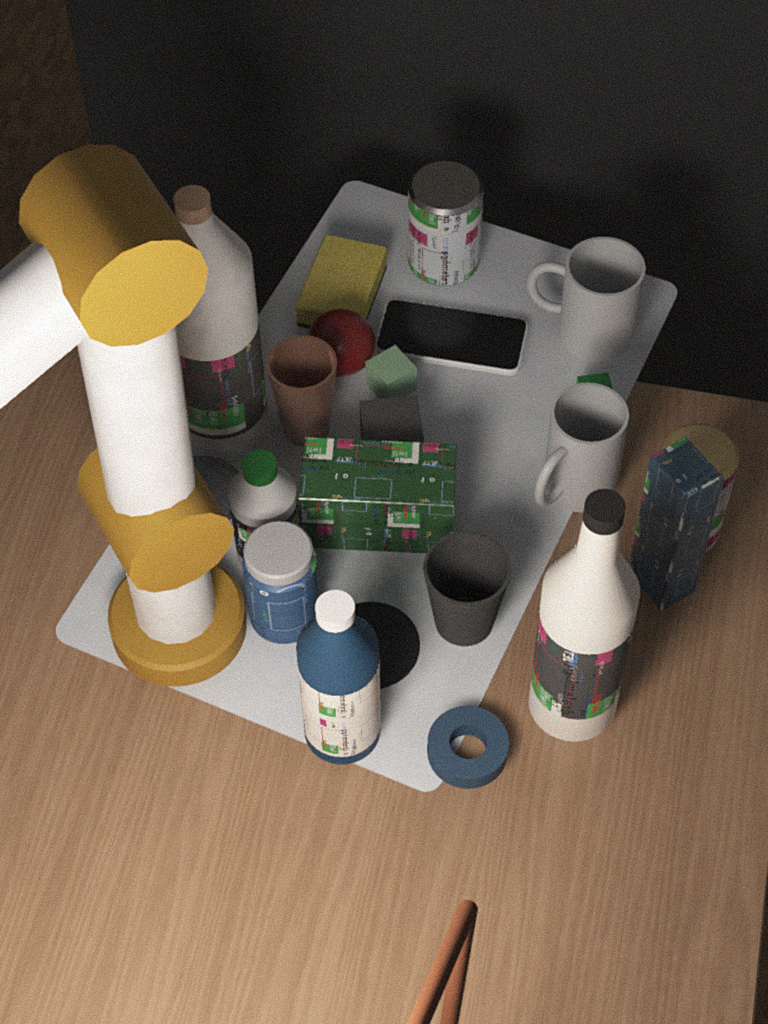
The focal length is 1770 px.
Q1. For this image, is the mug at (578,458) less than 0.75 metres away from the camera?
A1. no

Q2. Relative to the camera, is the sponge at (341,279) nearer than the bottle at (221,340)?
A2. no

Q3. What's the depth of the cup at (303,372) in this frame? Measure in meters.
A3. 1.67

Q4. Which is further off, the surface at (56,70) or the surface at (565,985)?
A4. surface at (56,70)

